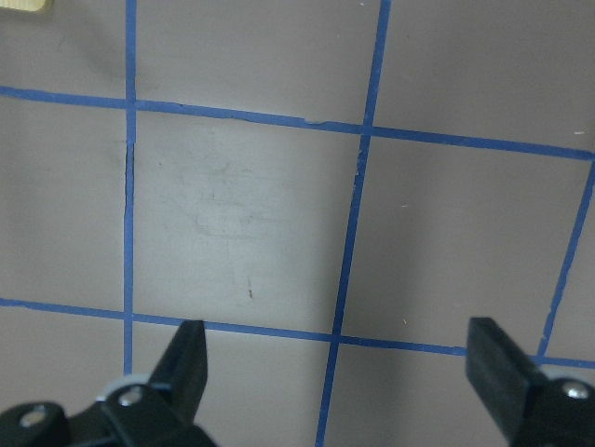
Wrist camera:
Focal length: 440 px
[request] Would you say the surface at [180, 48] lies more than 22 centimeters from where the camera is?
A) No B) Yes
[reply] B
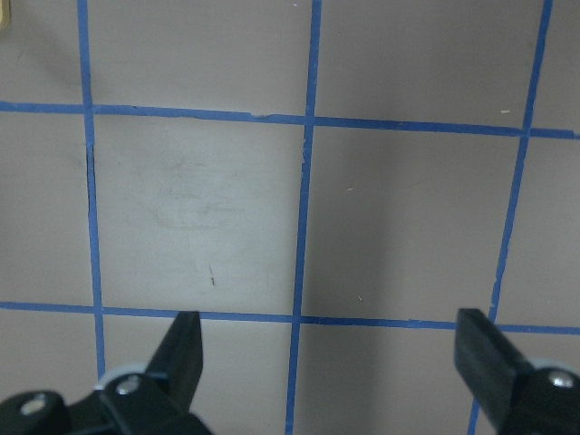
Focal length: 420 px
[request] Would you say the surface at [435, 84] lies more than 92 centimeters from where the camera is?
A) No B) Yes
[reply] A
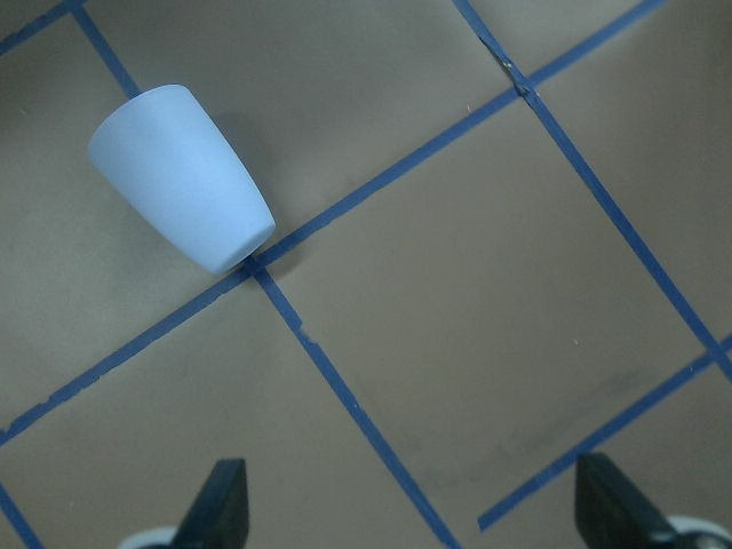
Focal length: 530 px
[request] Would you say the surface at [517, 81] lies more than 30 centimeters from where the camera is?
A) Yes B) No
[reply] A
